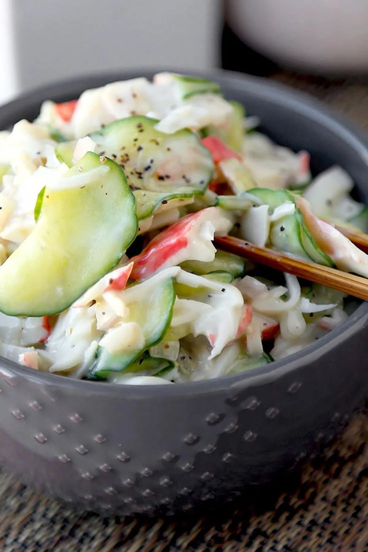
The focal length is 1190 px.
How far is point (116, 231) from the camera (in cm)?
29.9
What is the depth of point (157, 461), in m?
0.286
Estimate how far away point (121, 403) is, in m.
0.276
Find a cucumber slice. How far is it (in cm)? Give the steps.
Location: (151, 155)
Edges: (57, 144), (213, 170)
Size in pixels = sqrt((213 - 57)^2 + (170 - 144)^2) = 158 px
True size: about 4.4 cm
Distance from the camera = focal length * true size / size in pixels = 1190 * 4.4 / 158 = 33.1 cm
